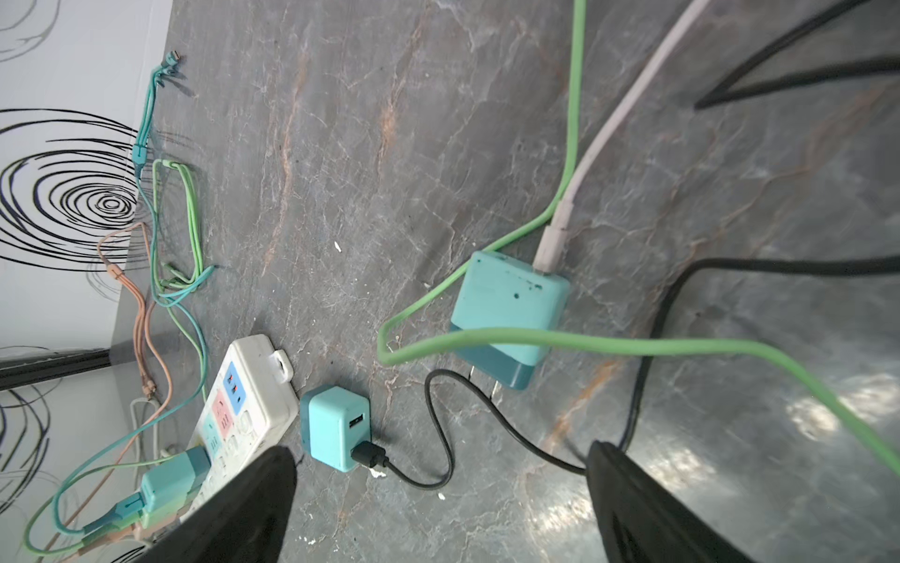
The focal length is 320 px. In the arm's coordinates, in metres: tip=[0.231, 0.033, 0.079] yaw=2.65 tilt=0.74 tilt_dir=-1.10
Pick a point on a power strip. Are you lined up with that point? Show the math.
Power strip: at (251, 407)
Going straight down, the gripper lands at: (524, 382)
Offset right in the image ≈ -0.216 m
Offset up in the image ≈ -0.058 m
Image right, in the arm's axes = (cos(yaw), sin(yaw)) = (cos(2.65), sin(2.65)) = (-0.882, 0.472)
Image up, in the arm's axes = (-sin(yaw), cos(yaw)) = (-0.472, -0.882)
Move = offset right × image right + offset up × image up = -0.216 × (-0.882, 0.472) + (-0.058) × (-0.472, -0.882) = (0.218, -0.051) m
New position = tip + move = (0.231, 0.033) + (0.218, -0.051) = (0.449, -0.018) m
Length of the move = √(0.218² + (-0.051)²) = 0.224 m
Lined up (within 0.02 m)? 0.224 ≥ 0.02, so no
